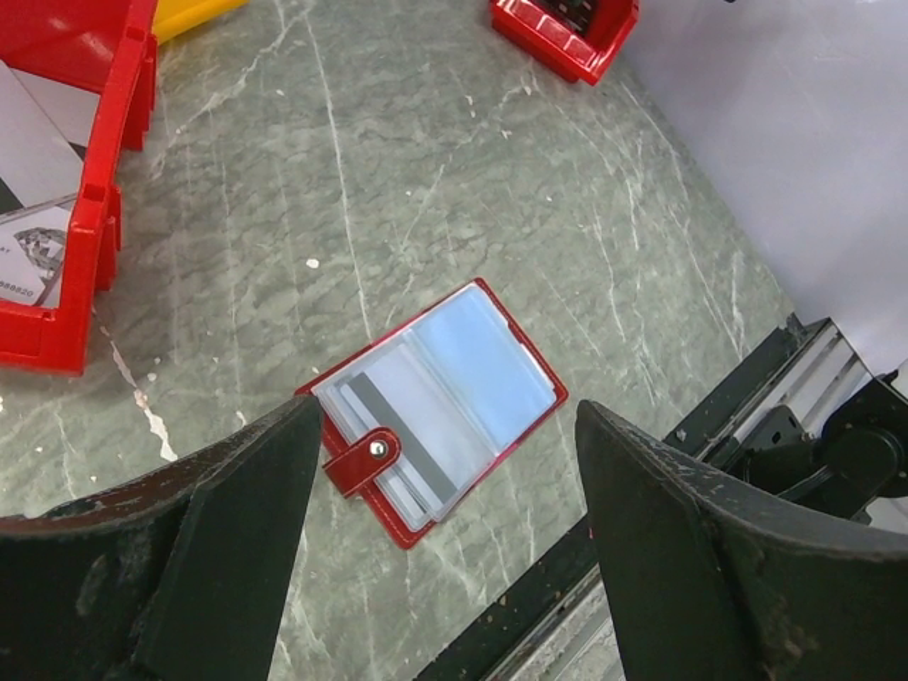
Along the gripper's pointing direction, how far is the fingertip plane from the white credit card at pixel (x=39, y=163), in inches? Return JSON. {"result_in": 6.3}
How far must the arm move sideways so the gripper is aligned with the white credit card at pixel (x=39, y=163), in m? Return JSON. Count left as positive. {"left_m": 0.208}
